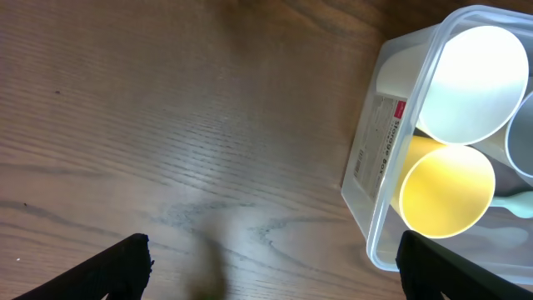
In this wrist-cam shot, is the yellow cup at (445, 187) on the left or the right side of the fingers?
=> Confirmed: right.
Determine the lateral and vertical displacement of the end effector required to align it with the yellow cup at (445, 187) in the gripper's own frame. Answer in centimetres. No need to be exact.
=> It's 15cm right and 6cm down.
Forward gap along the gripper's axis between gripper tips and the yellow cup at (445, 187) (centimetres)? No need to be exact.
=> Approximately 12cm.
